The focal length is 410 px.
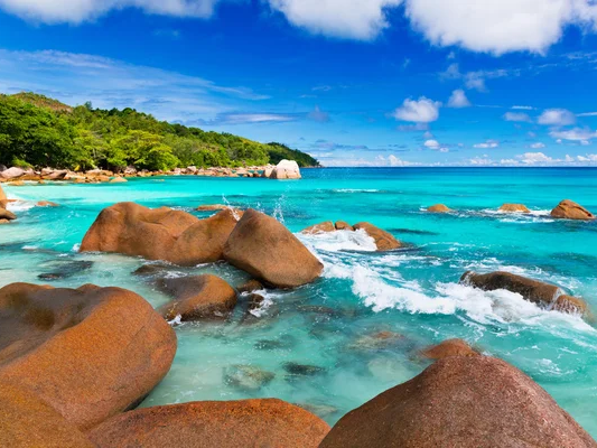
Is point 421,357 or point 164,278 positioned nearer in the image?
point 421,357

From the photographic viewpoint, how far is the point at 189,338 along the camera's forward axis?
6.95m

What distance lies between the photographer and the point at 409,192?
171ft

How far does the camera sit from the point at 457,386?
256cm

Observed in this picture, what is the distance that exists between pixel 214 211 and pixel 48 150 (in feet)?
127

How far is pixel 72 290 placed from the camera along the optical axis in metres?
6.37

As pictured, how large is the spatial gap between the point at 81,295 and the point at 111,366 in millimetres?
1865

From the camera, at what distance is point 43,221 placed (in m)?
21.0

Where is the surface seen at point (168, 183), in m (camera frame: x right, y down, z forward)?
(-17.83, -5.61, 55.88)

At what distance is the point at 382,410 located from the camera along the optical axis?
2709mm

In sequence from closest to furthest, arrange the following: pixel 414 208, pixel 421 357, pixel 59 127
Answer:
pixel 421 357 < pixel 414 208 < pixel 59 127

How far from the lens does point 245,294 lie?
30.2 feet

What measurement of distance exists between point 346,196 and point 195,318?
38784 millimetres

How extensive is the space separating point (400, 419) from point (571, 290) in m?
10.4

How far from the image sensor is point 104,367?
466 cm

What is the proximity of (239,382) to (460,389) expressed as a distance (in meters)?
3.89

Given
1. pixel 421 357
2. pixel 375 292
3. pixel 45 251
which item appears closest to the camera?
pixel 421 357

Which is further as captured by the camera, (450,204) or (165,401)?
(450,204)

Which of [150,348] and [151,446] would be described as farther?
[150,348]

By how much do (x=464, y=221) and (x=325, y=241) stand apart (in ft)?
39.1

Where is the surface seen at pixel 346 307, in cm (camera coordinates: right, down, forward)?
(105, 182, 886)

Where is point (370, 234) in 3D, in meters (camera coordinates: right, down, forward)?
(2.93, 0.44, 16.56)

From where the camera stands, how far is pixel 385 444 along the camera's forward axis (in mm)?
2371
